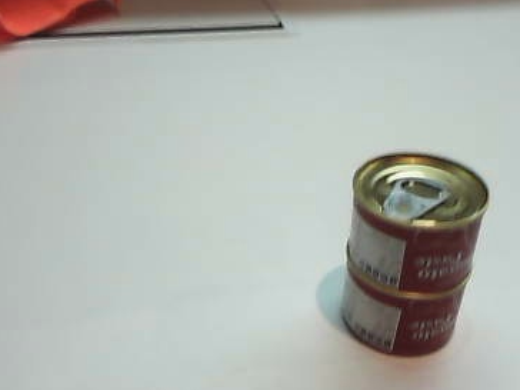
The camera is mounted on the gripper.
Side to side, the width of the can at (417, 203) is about 4.8 centimetres.
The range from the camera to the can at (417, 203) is 24.8 centimetres.
